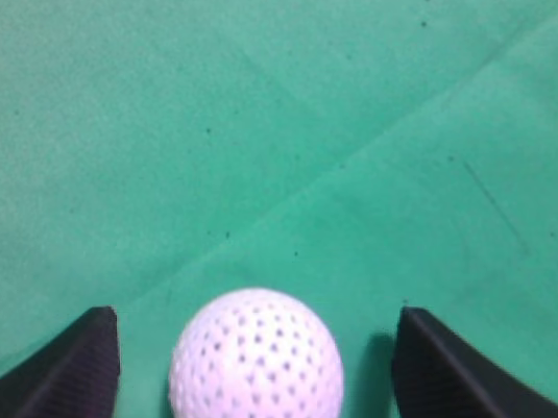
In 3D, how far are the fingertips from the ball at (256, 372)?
1.6 centimeters, roughly.
